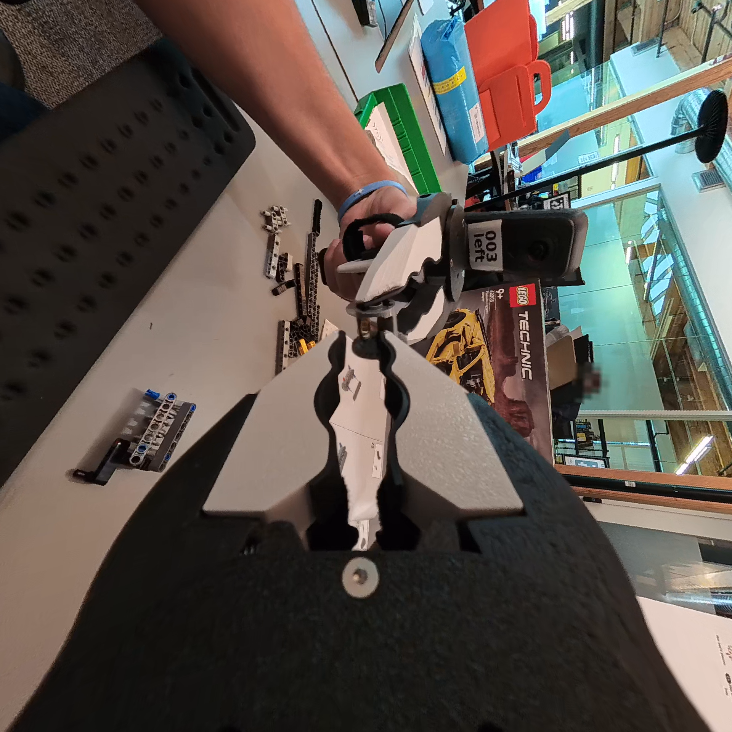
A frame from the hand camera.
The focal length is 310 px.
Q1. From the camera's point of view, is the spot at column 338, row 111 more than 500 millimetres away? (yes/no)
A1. no

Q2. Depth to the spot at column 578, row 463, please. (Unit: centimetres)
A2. That's 253.1 centimetres.

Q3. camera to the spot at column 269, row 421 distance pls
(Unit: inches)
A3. It's roughly 3.3 inches from the lens.

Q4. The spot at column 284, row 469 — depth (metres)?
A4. 0.072 metres or so.

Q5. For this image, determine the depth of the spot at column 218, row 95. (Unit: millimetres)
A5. Looks like 297 millimetres.

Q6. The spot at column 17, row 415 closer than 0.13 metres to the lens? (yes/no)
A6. no

